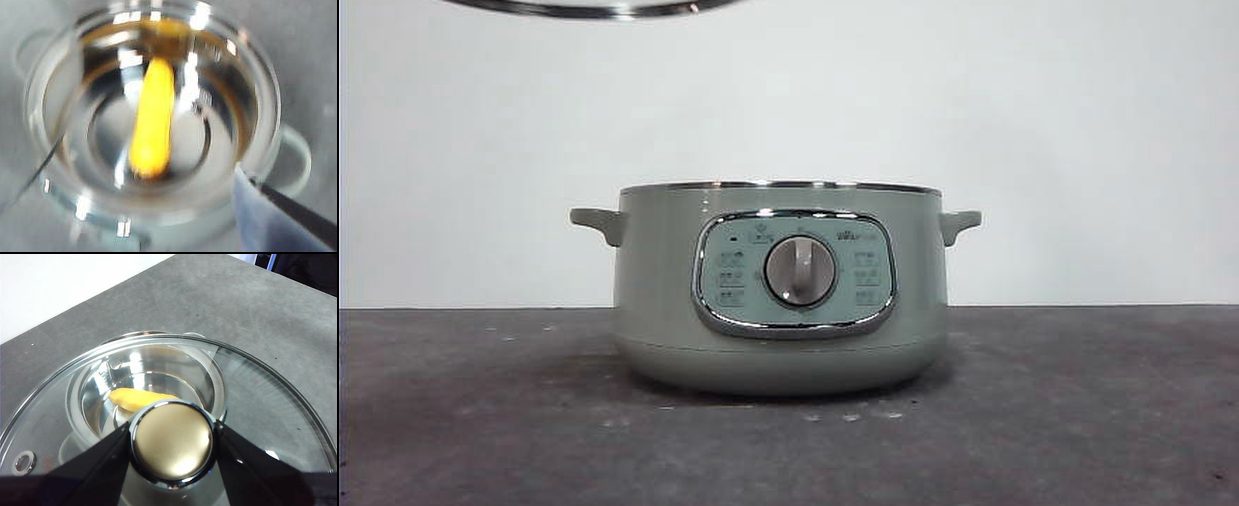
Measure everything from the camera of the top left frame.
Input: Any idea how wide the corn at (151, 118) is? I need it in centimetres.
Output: It's about 3.7 centimetres across.
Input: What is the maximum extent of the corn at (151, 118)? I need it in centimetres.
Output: Maybe 12.8 centimetres.
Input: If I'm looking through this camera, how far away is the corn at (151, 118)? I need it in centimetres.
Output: About 47.3 centimetres from the camera.
